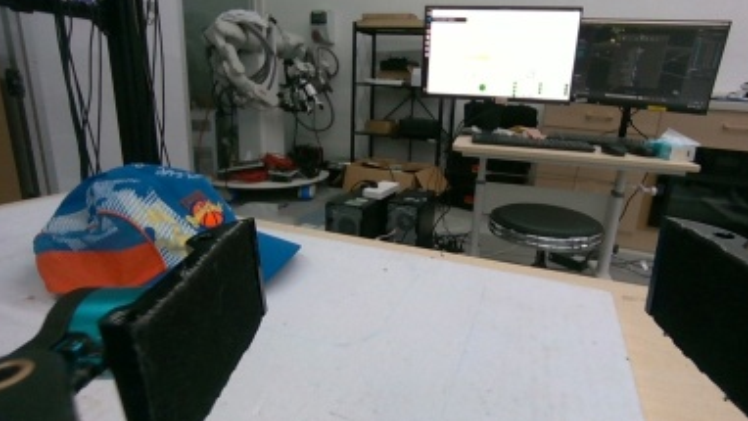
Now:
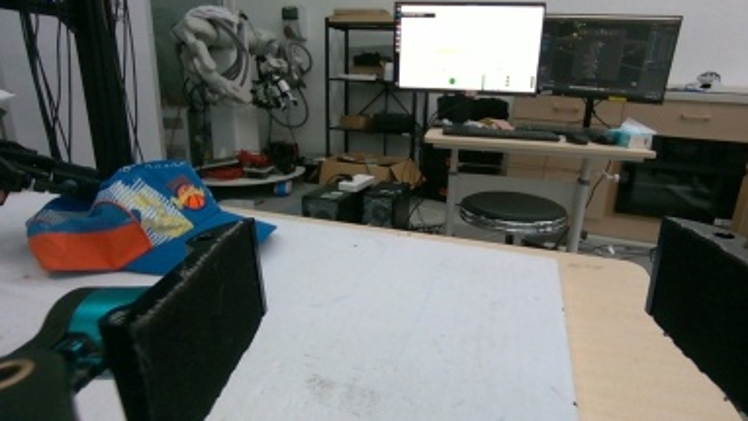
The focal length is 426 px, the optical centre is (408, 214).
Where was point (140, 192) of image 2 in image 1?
[153, 207]
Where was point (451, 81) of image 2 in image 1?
[481, 87]
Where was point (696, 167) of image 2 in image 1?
[738, 181]
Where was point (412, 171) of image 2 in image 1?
[438, 178]
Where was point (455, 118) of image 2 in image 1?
[484, 126]
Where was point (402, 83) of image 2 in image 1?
[430, 88]
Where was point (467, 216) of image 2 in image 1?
[496, 229]
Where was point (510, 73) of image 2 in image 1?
[543, 80]
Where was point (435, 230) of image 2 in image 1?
[460, 239]
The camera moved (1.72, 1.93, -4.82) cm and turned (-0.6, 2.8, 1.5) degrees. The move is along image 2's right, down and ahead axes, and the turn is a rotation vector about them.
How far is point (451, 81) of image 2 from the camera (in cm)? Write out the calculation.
Same point in image 1: (481, 87)
Lens distortion: small
With the camera's turn undone = (481, 87) rotated by (0.6, -2.8, -1.5) degrees = (457, 81)
Shift in x = 457 − 451 = 6 px, too small to triangulate
Estimated depth ≈ 178.7 cm
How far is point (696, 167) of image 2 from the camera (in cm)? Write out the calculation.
Same point in image 1: (738, 181)
Lens distortion: small
With the camera's turn undone = (738, 181) rotated by (0.6, -2.8, -1.5) degrees = (705, 170)
Shift in x = 705 − 696 = 9 px, too small to triangulate
Estimated depth ≈ 227.5 cm
